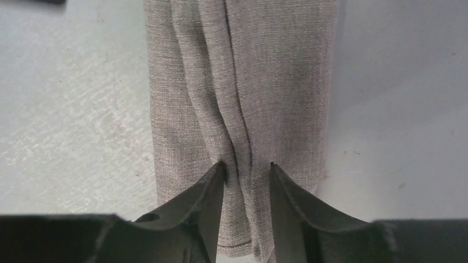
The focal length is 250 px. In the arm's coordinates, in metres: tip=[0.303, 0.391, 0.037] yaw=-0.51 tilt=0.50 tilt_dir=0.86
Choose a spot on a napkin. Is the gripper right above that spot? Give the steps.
Napkin: pixel (191, 87)
Going straight down, the gripper lands at: (245, 167)
Error right in the image ≈ -0.028 m
Error up in the image ≈ 0.048 m
Image right, in the arm's axes = (cos(yaw), sin(yaw)) = (cos(-0.51), sin(-0.51)) = (0.873, -0.488)
Image up, in the arm's axes = (-sin(yaw), cos(yaw)) = (0.488, 0.873)
Move = error right × image right + error up × image up = -0.028 × (0.873, -0.488) + 0.048 × (0.488, 0.873) = (-0.001, 0.056) m
Goal = tip + move = (0.303, 0.391) + (-0.001, 0.056) = (0.302, 0.447) m
Length of the move = √((-0.001)² + 0.056²) = 0.056 m
Lined up (within 0.02 m)? 0.056 ≥ 0.02, so no
